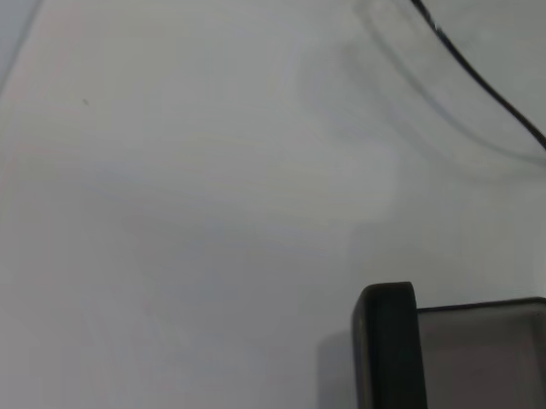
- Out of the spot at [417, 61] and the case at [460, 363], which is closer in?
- The case at [460, 363]
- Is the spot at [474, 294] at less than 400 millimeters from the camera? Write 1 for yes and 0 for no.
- 1
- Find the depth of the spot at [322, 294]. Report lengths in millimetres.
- About 292 millimeters
